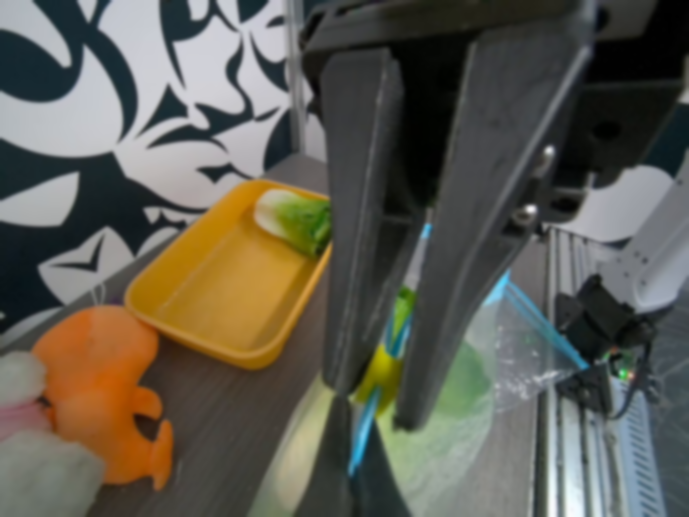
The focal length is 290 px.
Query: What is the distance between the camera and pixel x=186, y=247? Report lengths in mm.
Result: Approx. 501 mm.
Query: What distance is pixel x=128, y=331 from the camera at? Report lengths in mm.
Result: Approx. 363 mm.
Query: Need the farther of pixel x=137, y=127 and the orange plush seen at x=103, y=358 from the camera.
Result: Pixel x=137, y=127.
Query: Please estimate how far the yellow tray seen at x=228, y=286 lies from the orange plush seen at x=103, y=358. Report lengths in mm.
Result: Approx. 200 mm.
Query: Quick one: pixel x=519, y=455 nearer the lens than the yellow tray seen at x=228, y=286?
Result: Yes.
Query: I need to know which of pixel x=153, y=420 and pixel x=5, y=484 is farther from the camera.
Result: Pixel x=153, y=420.
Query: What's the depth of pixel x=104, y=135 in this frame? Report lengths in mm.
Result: Approx. 447 mm.
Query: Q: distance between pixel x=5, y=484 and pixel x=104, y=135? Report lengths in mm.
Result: Approx. 420 mm.
